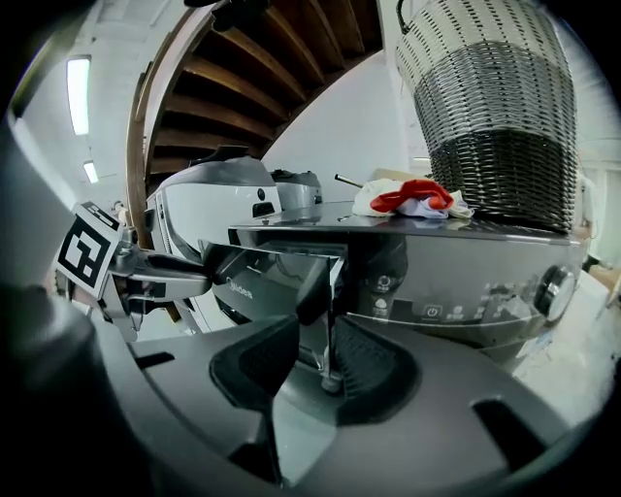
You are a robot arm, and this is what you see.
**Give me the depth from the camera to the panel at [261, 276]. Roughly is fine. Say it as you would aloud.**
Thirteen centimetres.

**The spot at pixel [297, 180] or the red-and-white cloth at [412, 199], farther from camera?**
The spot at pixel [297, 180].

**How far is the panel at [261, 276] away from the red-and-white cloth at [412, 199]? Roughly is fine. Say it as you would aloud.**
Nineteen centimetres.

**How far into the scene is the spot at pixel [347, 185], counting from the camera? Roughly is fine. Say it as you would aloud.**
One hundred fifty centimetres.

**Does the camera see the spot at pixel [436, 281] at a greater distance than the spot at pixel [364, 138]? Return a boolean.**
False

